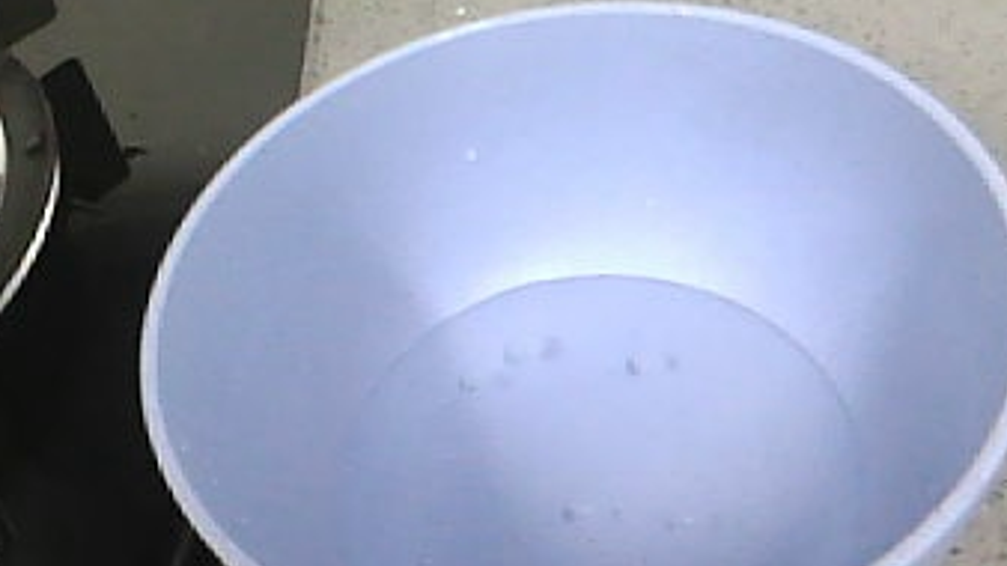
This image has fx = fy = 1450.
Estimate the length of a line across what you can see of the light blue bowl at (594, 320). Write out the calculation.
True size ≈ 14.4 cm
Edge pixels: (208, 541), (1002, 176)
Apparent size = sqrt((1002 - 208)^2 + (541 - 176)^2) = 874 px
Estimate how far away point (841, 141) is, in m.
0.281
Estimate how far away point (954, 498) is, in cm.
20.6
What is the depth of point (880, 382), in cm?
28.2
